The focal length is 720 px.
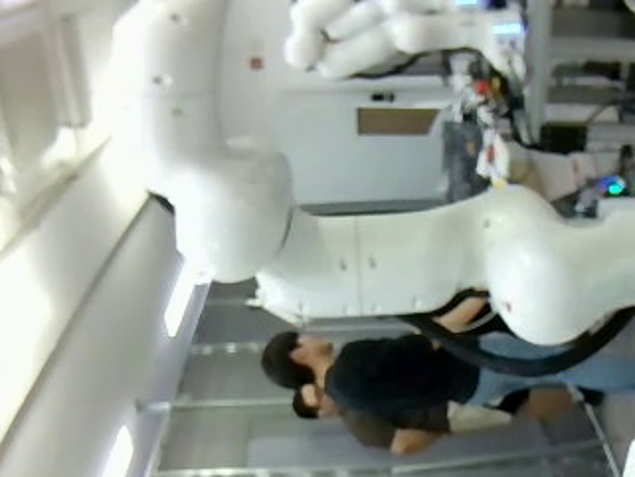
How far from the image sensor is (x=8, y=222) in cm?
251.1

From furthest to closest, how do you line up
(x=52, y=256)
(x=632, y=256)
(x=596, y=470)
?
(x=596, y=470) → (x=52, y=256) → (x=632, y=256)

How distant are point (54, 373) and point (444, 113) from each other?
6.292 ft

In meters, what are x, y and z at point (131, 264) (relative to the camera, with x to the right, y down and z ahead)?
(-0.983, 0.120, 3.738)

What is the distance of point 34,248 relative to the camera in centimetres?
269.9

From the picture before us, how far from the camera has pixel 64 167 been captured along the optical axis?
300.0cm

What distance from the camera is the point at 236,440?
14.151 ft

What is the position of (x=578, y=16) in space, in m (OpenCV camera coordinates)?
(0.811, -0.727, 2.136)

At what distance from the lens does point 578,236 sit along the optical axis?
734 mm

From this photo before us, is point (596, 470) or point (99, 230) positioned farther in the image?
point (596, 470)

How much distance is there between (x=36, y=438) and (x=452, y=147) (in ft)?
6.476

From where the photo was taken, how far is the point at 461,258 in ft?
2.464

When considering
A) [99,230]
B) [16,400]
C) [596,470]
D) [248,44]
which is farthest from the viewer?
[248,44]

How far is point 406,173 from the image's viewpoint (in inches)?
209.07

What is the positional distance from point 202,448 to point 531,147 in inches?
114.90

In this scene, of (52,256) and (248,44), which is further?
(248,44)

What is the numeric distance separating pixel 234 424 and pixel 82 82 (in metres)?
2.324

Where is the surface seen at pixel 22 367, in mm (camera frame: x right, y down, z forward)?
(-1107, 450, 2516)

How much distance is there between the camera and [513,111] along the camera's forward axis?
2.287m

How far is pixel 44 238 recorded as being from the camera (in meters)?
2.787

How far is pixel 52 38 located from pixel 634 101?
233.0 cm

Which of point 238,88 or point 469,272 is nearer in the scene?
point 469,272

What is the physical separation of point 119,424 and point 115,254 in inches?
32.93
